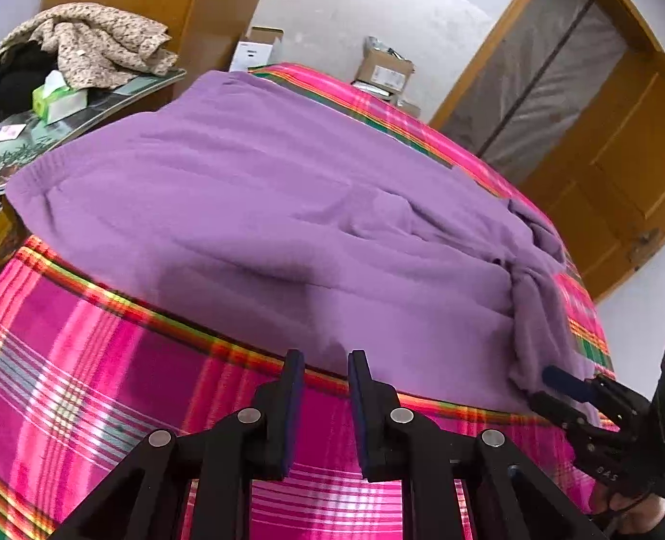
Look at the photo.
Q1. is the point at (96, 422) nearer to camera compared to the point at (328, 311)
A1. yes

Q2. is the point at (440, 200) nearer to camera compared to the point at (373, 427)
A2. no

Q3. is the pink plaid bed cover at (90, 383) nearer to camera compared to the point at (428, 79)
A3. yes

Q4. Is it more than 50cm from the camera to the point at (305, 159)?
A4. no

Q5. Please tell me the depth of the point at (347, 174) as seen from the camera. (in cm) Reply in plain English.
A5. The range from the camera to the point at (347, 174) is 24.7cm.

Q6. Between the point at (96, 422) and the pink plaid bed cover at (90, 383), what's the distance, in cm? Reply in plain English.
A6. The vector from the point at (96, 422) to the pink plaid bed cover at (90, 383) has a length of 1.9cm.

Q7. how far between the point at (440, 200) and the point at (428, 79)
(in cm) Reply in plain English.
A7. A straight line from the point at (440, 200) to the point at (428, 79) would be 113.7cm long.

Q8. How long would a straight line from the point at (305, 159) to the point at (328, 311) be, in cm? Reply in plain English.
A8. The distance from the point at (305, 159) to the point at (328, 311) is 13.9cm.

